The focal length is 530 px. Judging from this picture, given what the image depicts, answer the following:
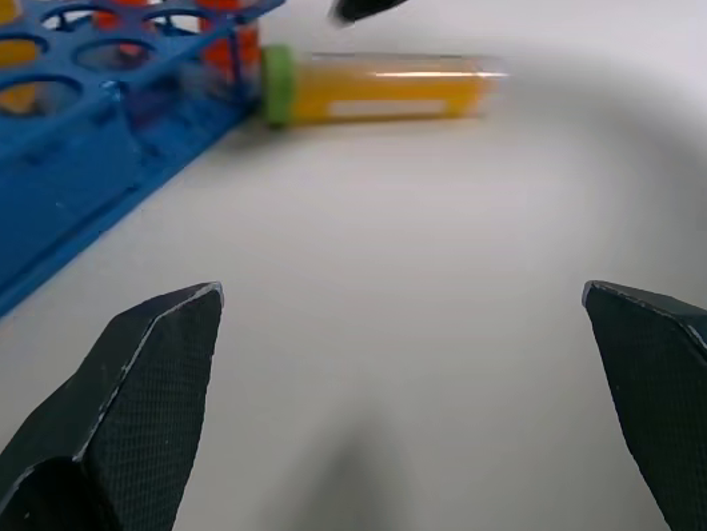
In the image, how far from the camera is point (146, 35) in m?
0.20

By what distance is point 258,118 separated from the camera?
246 millimetres

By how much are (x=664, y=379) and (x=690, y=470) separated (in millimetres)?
12

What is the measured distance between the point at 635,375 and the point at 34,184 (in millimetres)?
160

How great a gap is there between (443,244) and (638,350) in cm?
11.5

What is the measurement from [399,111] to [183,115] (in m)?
0.10

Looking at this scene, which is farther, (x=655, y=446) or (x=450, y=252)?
(x=450, y=252)

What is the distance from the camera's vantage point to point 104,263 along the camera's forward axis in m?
0.18

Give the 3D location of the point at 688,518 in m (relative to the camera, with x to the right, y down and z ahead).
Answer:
(0.045, 0.034, 0.070)

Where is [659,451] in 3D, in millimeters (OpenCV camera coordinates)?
(45, 27, 77)

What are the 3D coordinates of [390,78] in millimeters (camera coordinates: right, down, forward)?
(16, -84, 234)

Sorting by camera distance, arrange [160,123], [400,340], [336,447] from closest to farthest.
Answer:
[336,447], [400,340], [160,123]

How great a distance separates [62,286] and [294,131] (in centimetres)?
12.0

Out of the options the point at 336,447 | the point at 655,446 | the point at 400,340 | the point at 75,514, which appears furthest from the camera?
the point at 400,340

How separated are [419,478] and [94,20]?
0.695 ft

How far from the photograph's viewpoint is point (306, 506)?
0.414ft

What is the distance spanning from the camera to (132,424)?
2.53 inches

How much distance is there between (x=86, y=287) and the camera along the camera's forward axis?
16.9cm

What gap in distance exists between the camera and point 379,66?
0.23 metres

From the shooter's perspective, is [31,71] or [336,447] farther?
[31,71]

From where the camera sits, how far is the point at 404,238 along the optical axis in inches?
7.73

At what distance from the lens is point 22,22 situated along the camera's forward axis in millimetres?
195

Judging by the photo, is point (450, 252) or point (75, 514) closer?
point (75, 514)
